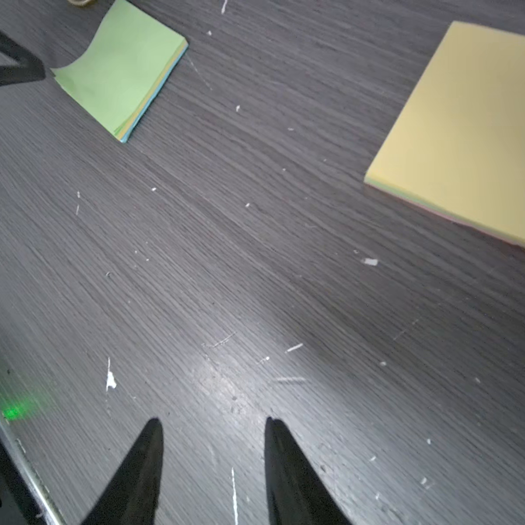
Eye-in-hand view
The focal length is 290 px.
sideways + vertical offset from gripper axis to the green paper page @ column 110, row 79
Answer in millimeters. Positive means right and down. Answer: (-84, -106)
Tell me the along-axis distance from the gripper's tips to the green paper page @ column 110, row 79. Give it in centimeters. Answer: 19.3
